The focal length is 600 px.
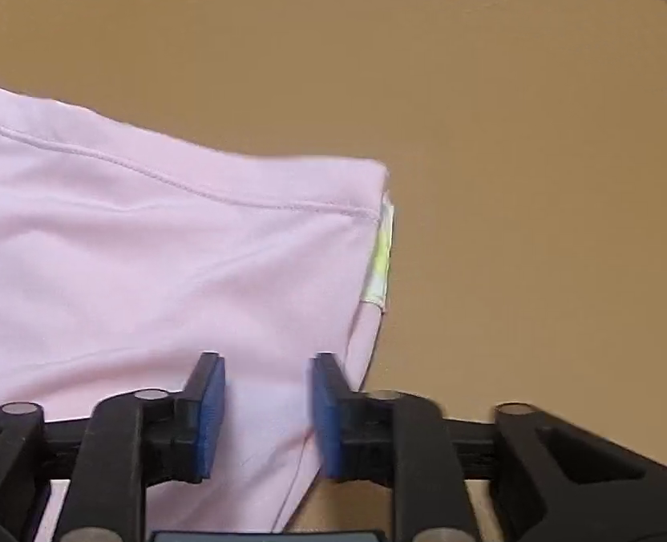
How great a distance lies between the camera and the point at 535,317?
0.659 ft

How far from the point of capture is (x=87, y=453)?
0.245 feet

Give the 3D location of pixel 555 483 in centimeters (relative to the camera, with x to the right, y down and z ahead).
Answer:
(2.9, 2.7, 7.0)

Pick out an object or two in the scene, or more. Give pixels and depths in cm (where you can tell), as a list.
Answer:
- garment (129, 268): 18.7 cm
- pale label (380, 260)

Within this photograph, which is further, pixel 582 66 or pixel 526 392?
pixel 582 66

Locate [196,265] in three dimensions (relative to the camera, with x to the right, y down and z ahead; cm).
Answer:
(-4.2, -0.1, 18.1)

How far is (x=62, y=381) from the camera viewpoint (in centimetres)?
15.6

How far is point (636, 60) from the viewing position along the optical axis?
0.271 m

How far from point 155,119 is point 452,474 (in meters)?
0.213

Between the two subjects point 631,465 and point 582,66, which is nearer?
point 631,465

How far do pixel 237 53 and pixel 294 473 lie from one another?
0.651ft

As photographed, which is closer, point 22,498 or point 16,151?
point 22,498

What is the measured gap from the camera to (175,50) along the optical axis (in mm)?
268

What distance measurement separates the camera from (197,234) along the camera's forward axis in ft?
0.628

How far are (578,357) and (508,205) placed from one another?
0.065 metres

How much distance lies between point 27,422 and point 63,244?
0.433 ft

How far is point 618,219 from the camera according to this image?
0.221 meters

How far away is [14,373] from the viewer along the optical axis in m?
0.159
